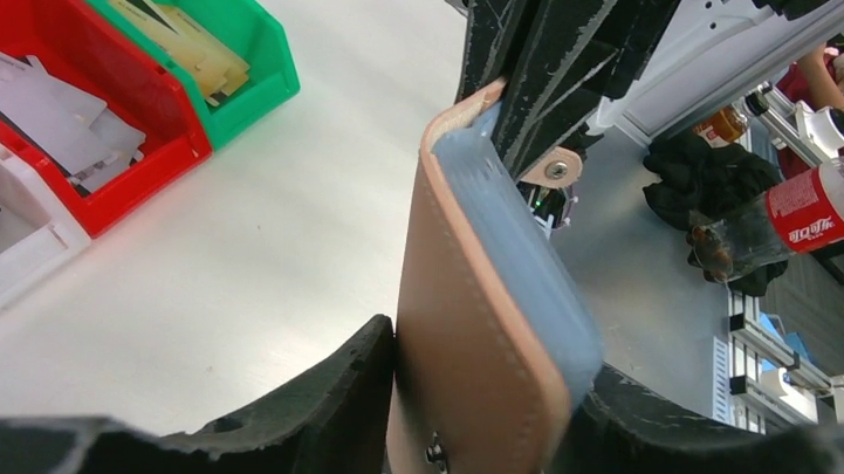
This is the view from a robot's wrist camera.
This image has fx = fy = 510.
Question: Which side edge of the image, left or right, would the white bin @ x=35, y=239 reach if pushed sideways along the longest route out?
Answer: right

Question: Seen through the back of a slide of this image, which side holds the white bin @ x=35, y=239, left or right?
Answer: right

